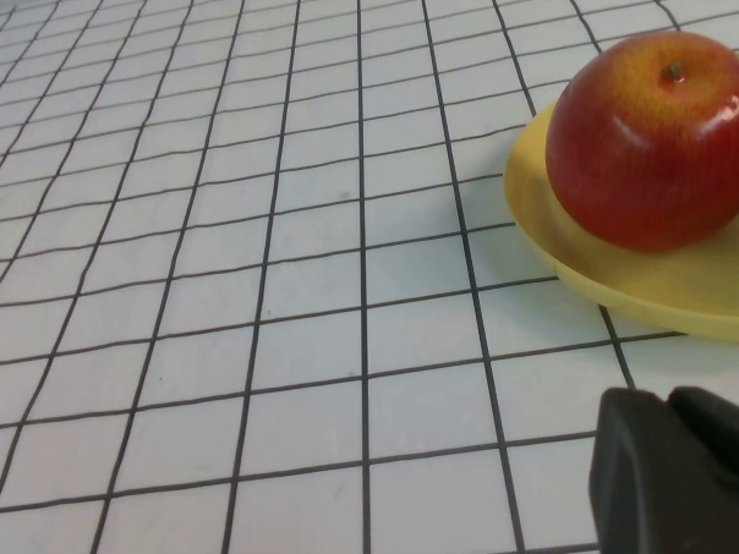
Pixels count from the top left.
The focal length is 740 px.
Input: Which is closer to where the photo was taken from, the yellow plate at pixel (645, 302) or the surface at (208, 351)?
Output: The yellow plate at pixel (645, 302).
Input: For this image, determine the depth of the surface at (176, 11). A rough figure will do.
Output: 62cm.
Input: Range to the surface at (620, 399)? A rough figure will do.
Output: 11cm.
